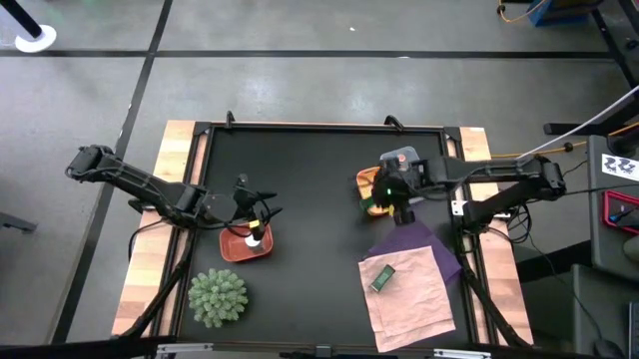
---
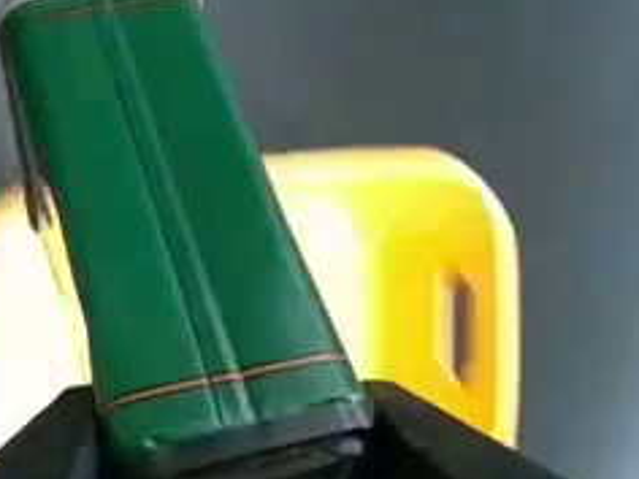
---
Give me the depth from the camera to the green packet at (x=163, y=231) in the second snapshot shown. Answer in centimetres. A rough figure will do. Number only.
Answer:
10
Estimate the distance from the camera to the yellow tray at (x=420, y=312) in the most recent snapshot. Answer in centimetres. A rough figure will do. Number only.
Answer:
30
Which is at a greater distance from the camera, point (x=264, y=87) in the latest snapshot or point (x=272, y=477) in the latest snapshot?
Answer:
point (x=264, y=87) in the latest snapshot
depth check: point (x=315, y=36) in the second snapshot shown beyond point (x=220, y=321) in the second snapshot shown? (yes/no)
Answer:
yes
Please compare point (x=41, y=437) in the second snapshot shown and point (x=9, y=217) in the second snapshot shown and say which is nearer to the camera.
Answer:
point (x=41, y=437) in the second snapshot shown
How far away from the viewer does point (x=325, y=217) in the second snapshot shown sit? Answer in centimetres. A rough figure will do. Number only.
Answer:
29
